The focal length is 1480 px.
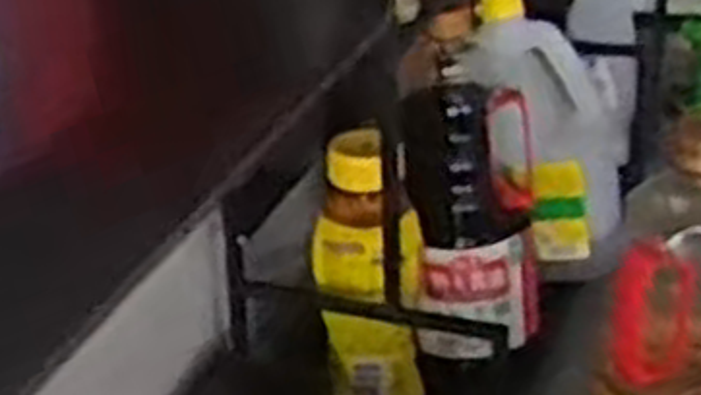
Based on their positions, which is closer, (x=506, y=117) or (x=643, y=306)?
(x=643, y=306)

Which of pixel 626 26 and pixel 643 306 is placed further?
pixel 626 26

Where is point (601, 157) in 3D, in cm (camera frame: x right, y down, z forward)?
(21.4, -3.4, 128.3)

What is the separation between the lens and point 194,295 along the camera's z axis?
1.03 m

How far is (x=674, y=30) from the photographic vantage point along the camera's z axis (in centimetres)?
149.3

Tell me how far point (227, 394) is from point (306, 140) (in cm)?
18.9

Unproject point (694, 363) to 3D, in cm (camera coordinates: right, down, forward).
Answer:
(22.6, 10.9, 98.9)

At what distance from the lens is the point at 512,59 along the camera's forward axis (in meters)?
1.23

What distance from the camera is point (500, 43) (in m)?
1.23

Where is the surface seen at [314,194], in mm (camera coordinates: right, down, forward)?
(-26, -2, 1074)

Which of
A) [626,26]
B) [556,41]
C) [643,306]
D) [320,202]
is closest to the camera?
[643,306]

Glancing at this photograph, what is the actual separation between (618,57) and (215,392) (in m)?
0.59

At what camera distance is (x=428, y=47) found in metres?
1.09

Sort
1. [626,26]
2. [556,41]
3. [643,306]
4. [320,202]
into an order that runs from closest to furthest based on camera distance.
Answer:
[643,306], [320,202], [556,41], [626,26]

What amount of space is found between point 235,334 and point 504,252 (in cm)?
21.4

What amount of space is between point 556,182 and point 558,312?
132 mm

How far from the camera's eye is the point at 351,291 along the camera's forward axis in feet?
3.48

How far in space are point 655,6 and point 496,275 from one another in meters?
0.49

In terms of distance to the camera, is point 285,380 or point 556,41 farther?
point 556,41

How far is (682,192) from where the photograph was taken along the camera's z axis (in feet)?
3.13

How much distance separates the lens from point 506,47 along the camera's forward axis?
1.23 m

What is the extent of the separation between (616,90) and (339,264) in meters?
0.46

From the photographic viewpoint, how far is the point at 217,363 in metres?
1.04
